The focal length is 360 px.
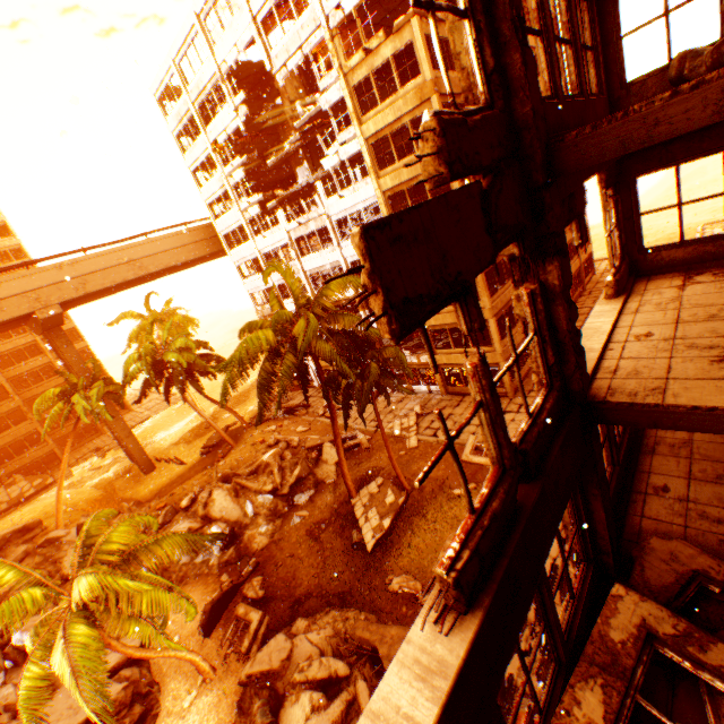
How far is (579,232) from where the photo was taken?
5.29m

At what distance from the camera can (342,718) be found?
1001 centimetres

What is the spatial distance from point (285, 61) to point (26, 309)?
26192mm

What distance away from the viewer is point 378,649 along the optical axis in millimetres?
11219

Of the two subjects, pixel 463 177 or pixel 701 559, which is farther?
pixel 701 559

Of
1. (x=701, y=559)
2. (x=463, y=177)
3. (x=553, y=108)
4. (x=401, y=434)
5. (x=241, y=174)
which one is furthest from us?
(x=241, y=174)

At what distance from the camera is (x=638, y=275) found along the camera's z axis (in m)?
7.49

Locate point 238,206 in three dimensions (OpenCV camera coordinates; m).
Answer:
(-10.81, -13.58, 31.59)

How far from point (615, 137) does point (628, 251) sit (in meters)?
5.36

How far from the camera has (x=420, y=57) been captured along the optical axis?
57.3ft

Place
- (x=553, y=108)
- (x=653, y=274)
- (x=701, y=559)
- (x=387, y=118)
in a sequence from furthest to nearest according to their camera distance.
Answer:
(x=387, y=118) > (x=653, y=274) > (x=701, y=559) > (x=553, y=108)

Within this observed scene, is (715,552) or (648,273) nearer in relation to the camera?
(715,552)

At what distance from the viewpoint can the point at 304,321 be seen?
515 inches

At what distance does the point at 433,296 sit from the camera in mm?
2506

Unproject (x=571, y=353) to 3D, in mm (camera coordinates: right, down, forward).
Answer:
(2450, -99, 4227)

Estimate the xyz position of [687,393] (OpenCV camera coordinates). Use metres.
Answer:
(3.65, 0.35, 4.06)

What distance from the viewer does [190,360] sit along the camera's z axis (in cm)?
3056

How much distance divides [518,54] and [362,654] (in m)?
15.2

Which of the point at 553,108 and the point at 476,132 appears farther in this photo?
the point at 553,108

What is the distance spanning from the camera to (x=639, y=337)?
17.8ft

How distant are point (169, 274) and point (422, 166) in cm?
4882

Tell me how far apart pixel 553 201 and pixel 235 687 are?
1757 centimetres

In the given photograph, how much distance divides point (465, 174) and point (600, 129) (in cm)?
154
